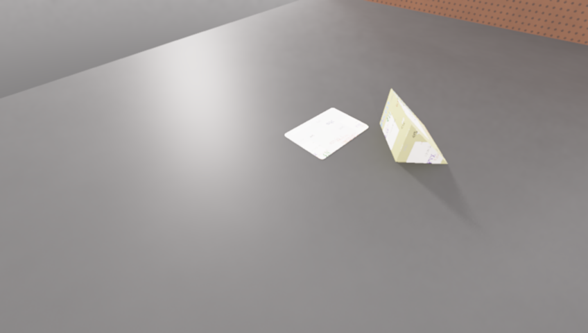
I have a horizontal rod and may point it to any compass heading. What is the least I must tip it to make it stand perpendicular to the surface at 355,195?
about 90 degrees
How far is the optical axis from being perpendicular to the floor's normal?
about 43 degrees
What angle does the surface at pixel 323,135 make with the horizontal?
about 0 degrees
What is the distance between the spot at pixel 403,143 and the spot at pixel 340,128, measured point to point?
about 0.08 m
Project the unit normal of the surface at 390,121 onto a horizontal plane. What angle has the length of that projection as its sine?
about 90 degrees
